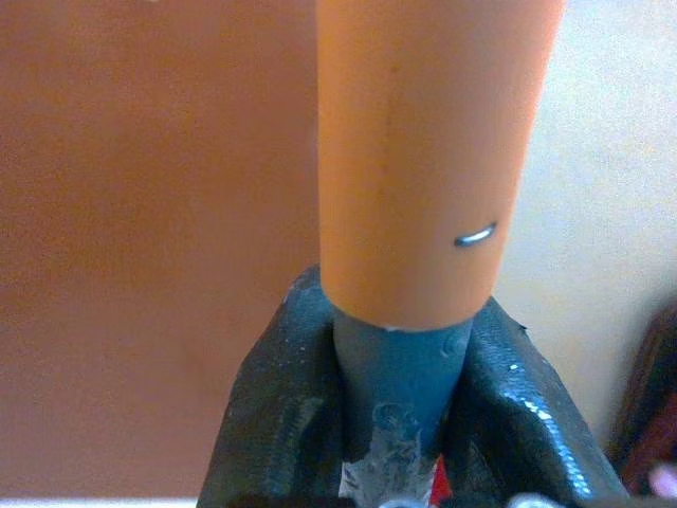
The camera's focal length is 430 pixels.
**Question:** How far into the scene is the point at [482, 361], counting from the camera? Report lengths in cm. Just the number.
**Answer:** 6.3

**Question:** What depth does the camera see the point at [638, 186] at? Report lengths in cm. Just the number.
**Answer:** 68.4

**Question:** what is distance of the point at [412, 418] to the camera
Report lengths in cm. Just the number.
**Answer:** 6.8

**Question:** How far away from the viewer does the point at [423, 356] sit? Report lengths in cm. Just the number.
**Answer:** 6.1

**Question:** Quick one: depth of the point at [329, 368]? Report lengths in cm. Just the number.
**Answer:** 6.5

